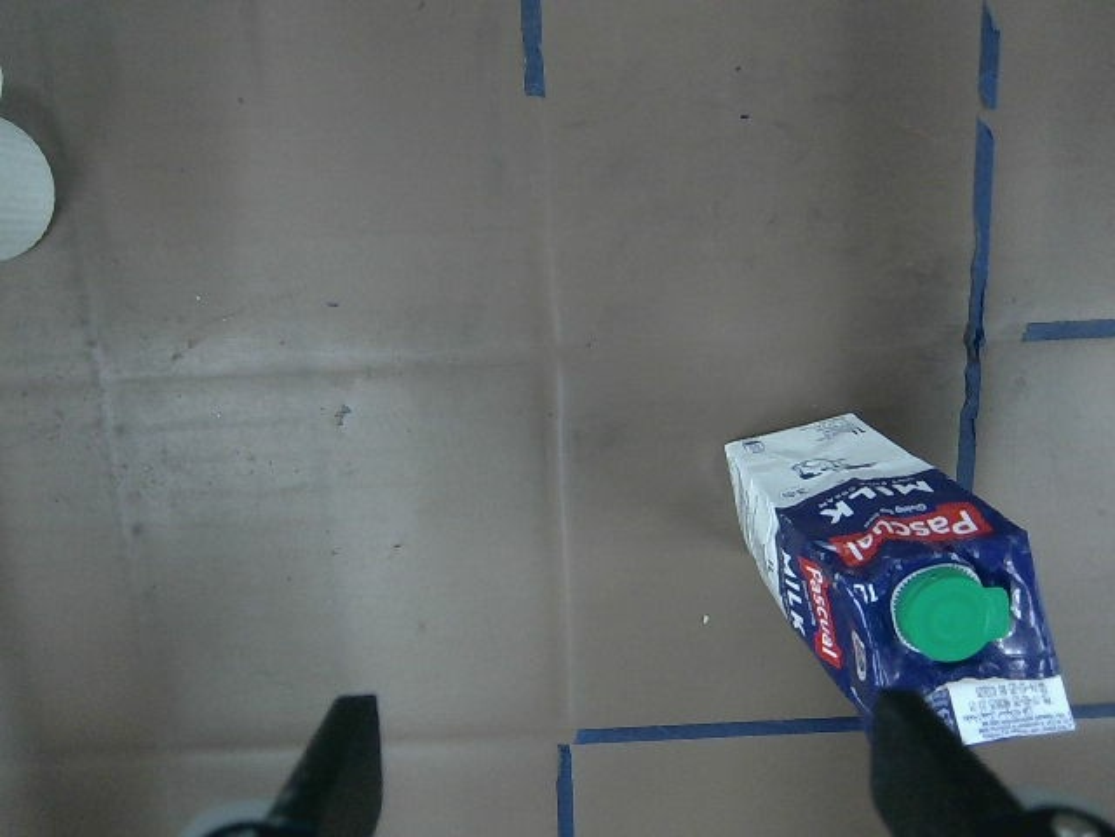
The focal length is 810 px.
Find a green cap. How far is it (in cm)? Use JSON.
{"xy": [946, 614], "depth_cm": 27.6}
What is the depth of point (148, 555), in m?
0.472
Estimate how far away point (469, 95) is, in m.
0.422
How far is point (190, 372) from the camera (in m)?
0.450
